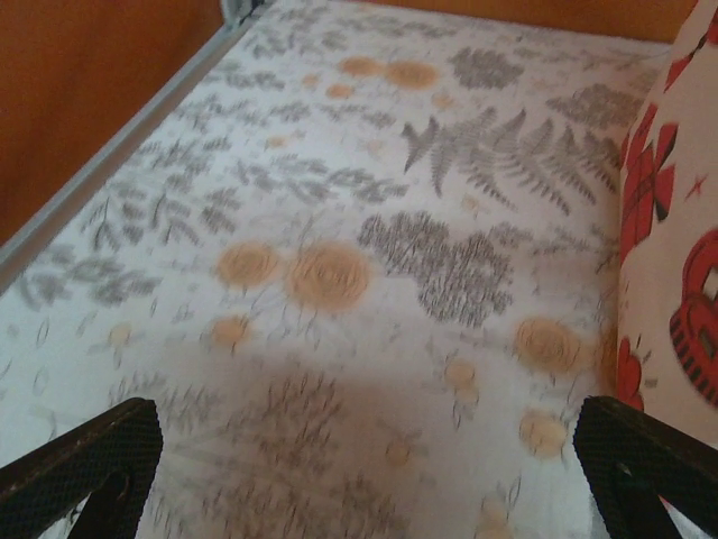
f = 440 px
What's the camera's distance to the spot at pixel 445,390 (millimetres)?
181
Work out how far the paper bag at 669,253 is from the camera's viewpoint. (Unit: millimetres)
151
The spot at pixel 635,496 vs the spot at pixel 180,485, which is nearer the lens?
spot at pixel 635,496
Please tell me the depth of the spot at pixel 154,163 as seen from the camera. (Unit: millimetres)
266
